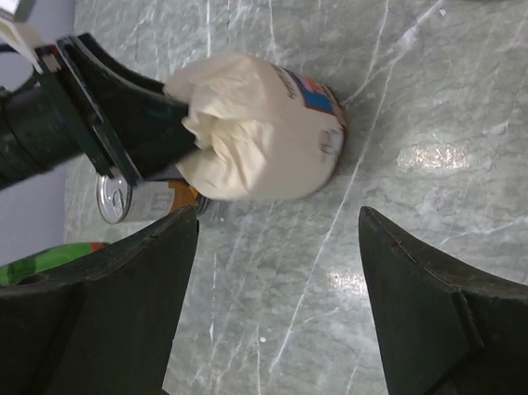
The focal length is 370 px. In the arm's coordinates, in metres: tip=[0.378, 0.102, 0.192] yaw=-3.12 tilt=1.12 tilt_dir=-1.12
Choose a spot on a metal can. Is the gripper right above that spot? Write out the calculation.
Metal can: at (146, 202)
Spot straight below the gripper: (433, 209)
Gap right in the image ≈ -0.269 m
Gap up in the image ≈ 0.004 m
Image right, in the arm's axes = (cos(yaw), sin(yaw)) = (cos(-3.12), sin(-3.12)) = (-1.000, -0.022)
Image up, in the arm's axes = (-sin(yaw), cos(yaw)) = (0.022, -1.000)
Move = gap right × image right + gap up × image up = -0.269 × (-1.000, -0.022) + 0.004 × (0.022, -1.000) = (0.269, 0.002) m
New position = tip + move = (0.378, 0.102) + (0.269, 0.002) = (0.647, 0.104) m
Length of the move = √(0.269² + 0.002²) = 0.269 m
Lined up (within 0.02 m)? 0.269 ≥ 0.02, so no
